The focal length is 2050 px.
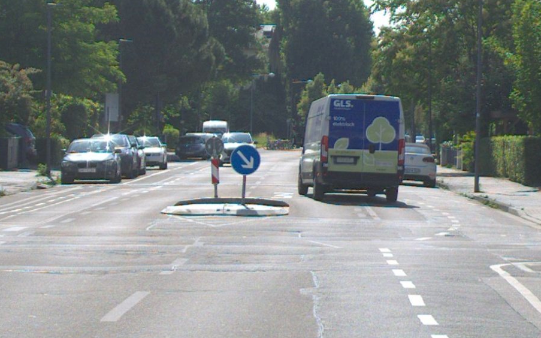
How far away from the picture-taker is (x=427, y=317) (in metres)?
16.9

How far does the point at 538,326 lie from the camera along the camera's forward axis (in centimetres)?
1652

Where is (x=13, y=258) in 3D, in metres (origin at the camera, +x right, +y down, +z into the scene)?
(-3.03, 1.05, 24.31)

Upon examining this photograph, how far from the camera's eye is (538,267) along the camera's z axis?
24278 millimetres

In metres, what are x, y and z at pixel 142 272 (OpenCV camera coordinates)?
(-1.38, 1.12, 22.15)

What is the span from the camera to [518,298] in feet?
63.7

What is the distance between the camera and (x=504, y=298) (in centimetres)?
1911

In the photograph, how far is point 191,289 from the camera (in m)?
19.5

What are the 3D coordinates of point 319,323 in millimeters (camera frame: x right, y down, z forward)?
(386, 1210, 16130)

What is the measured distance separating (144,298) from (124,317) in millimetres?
1947

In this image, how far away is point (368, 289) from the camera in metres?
19.7

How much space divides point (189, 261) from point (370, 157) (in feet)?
79.5

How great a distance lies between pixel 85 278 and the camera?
2120 cm

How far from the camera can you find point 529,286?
68.4 ft
